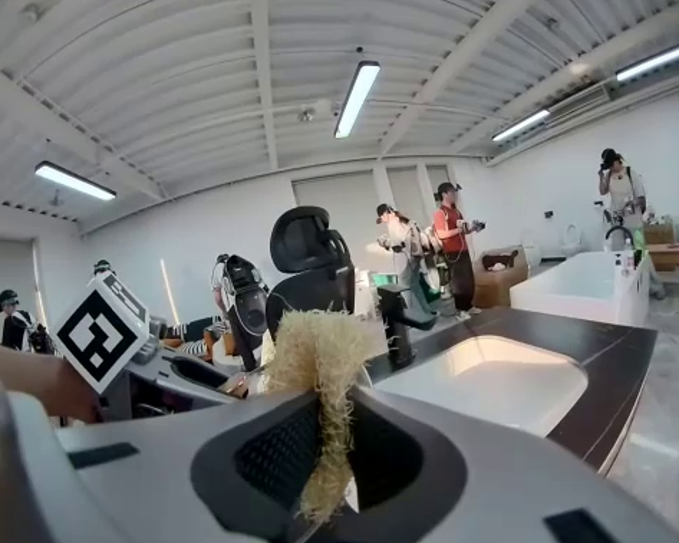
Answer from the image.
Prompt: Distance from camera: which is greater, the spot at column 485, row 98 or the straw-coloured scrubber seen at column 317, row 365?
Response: spot at column 485, row 98

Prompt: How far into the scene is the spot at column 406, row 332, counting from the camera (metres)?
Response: 0.47

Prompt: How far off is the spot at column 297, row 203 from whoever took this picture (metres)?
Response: 3.58

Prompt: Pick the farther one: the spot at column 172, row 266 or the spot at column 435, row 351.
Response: spot at column 172, row 266

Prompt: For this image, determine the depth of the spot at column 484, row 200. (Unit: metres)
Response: 4.08

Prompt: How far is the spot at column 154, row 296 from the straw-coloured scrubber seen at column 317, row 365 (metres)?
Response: 4.23

